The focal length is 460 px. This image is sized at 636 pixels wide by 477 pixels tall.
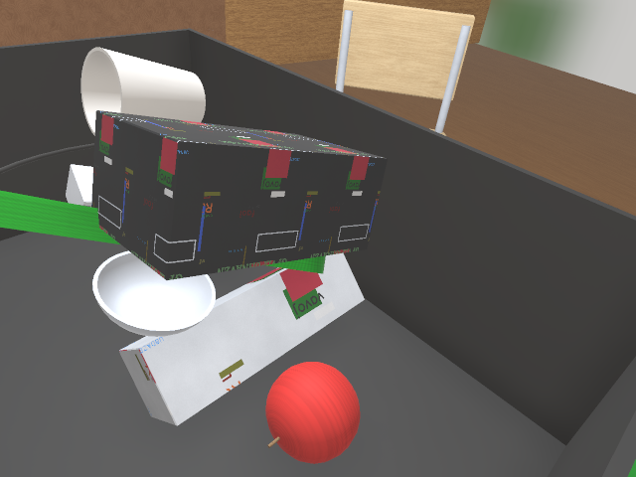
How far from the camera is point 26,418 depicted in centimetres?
37.7

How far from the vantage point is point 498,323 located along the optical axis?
0.407m

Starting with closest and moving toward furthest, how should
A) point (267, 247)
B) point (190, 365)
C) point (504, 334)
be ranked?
point (267, 247) → point (190, 365) → point (504, 334)

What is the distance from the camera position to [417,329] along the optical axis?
0.485 meters

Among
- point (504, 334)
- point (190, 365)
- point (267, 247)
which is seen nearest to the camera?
point (267, 247)

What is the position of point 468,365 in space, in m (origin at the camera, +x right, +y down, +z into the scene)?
(0.149, 0.126, 0.451)

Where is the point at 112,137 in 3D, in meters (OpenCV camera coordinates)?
(-0.113, -0.055, 0.250)

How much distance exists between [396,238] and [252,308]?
16.4 cm

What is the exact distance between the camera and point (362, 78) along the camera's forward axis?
1.600 m

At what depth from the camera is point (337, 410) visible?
1.095 feet

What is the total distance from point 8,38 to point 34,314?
0.389 m

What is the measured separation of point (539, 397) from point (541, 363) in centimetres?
3.8

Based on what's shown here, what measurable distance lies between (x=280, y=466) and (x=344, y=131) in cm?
31.0

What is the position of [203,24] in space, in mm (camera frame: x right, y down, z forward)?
(-189, -353, 749)

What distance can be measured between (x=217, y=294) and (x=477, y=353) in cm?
28.2

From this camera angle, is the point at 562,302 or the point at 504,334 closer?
the point at 562,302

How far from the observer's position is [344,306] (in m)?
0.442

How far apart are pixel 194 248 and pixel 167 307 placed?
154mm

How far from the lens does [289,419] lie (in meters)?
0.332

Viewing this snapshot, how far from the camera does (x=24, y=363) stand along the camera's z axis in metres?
0.420

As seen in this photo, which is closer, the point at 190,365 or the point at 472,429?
the point at 190,365

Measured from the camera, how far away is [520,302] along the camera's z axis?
1.257ft
